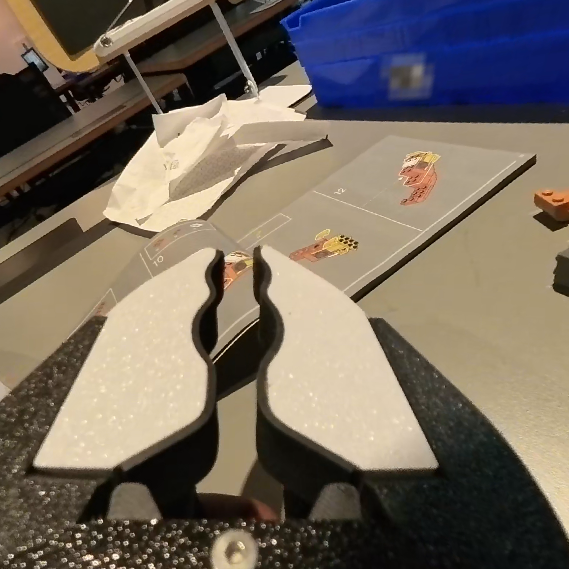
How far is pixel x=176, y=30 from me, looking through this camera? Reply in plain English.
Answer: The distance between the lens and pixel x=176, y=30 is 2193 mm.
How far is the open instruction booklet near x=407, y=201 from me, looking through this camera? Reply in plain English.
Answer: The distance between the lens and the open instruction booklet near x=407, y=201 is 288 mm.
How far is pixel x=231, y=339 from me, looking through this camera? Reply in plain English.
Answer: The distance between the lens and pixel x=231, y=339 is 205 mm.
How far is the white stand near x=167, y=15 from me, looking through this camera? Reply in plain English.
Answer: The distance between the lens and the white stand near x=167, y=15 is 511 mm.
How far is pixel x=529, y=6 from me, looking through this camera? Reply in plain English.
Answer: The distance between the lens and pixel x=529, y=6 is 286 mm.
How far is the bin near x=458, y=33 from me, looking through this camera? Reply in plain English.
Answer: The distance between the lens and the bin near x=458, y=33 is 327 mm.
